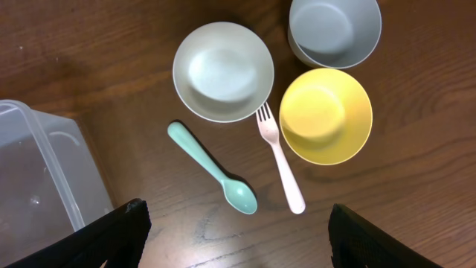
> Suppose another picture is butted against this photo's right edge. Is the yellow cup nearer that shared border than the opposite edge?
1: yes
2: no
1
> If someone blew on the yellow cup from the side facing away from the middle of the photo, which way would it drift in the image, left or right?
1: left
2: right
1
